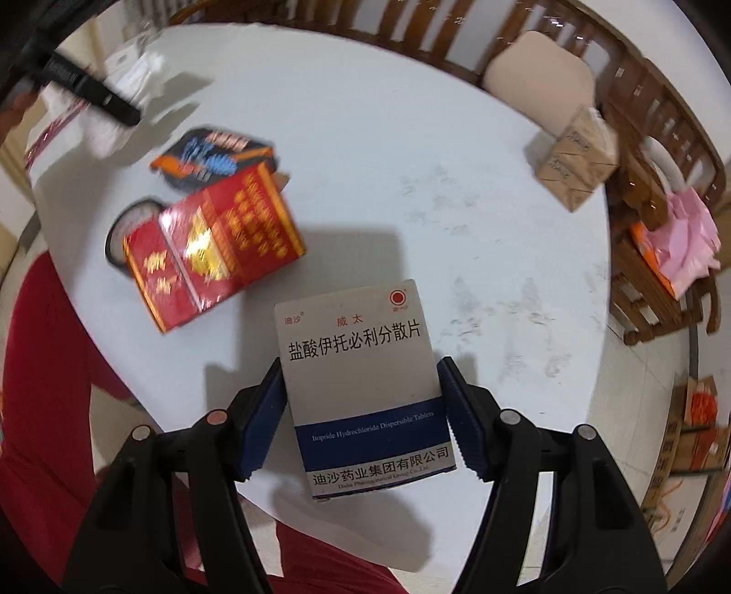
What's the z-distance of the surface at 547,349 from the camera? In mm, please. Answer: 162
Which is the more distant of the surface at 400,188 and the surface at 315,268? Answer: surface at 400,188
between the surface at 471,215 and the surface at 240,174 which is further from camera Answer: surface at 471,215
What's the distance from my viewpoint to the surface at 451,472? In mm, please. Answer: 128
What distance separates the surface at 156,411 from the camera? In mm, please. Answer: 117
